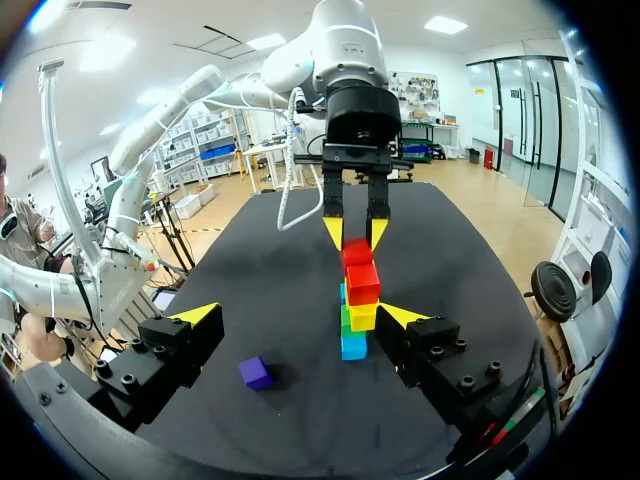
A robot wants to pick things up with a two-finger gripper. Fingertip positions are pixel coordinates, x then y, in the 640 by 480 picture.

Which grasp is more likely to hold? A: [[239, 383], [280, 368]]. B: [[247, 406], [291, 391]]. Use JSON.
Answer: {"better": "A", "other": "misses"}

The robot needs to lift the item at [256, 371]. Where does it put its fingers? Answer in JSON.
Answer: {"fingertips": [[241, 382], [277, 368]]}

